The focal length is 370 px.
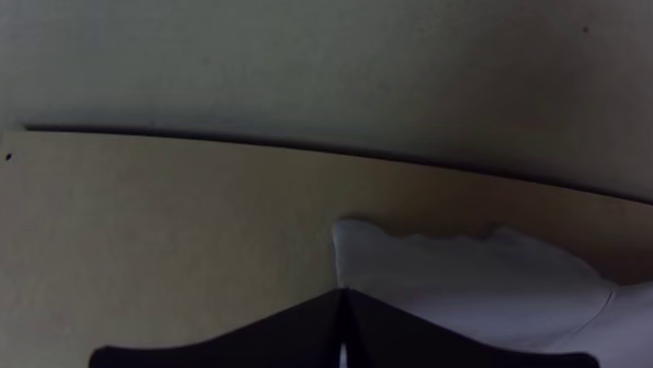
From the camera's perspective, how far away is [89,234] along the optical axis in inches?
8.39

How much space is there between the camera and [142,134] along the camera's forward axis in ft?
0.939

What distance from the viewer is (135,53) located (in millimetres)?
215

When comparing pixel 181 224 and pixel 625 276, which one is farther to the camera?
pixel 625 276

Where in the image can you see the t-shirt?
[505,281]

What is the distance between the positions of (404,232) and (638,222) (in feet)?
0.980

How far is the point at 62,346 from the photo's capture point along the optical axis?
174 mm

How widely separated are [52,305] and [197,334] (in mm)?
110

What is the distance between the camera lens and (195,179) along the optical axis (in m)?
0.246

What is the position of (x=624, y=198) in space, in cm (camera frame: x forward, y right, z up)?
(33.2, 35.6, -1.3)

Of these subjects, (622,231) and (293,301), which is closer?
(293,301)

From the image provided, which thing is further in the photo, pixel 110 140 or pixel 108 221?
pixel 110 140

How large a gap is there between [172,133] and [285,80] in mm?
114

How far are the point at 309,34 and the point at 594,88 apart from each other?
211 millimetres

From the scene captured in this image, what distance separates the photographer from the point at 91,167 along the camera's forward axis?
238 mm

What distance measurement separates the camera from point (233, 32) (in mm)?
206

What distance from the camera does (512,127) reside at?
264mm

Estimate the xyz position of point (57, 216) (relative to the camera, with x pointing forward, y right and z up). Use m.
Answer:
(0.215, -0.197, -0.021)
